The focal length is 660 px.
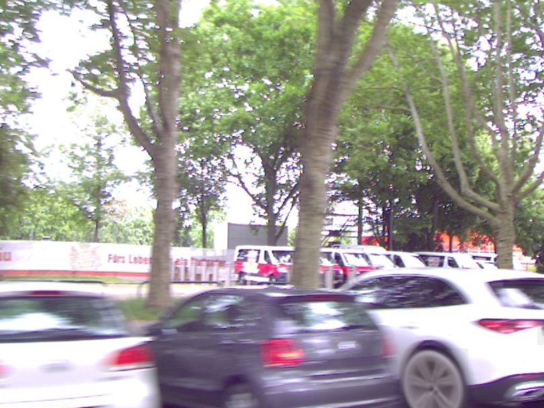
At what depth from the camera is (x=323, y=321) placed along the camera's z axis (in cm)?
576

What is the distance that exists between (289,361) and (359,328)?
0.77 m

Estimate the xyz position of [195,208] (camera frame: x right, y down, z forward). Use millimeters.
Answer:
(-5959, 311, 51108)

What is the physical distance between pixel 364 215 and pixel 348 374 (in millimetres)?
44083

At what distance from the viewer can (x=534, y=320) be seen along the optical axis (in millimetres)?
6699

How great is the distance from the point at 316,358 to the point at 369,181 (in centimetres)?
4417

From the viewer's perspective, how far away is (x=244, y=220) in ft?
186

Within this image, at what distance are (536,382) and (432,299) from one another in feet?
4.40

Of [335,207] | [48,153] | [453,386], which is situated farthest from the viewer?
[335,207]

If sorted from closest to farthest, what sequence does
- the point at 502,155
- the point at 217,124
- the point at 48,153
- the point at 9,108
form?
the point at 502,155
the point at 9,108
the point at 217,124
the point at 48,153

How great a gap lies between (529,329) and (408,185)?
43.8m

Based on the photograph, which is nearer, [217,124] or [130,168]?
[217,124]

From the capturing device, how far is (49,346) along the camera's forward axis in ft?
14.7

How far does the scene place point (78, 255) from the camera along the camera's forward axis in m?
39.8

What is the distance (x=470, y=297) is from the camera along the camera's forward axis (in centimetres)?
689

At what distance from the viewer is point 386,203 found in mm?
50596

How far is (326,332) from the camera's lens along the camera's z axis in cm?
575

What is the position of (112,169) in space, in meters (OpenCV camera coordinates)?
(-11.30, -2.35, 46.67)

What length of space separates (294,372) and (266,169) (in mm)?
40556

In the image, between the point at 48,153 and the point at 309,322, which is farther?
the point at 48,153

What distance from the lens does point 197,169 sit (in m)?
49.6

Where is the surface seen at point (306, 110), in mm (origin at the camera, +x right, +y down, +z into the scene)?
(589, -1530, 11599)

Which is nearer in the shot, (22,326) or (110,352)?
(22,326)
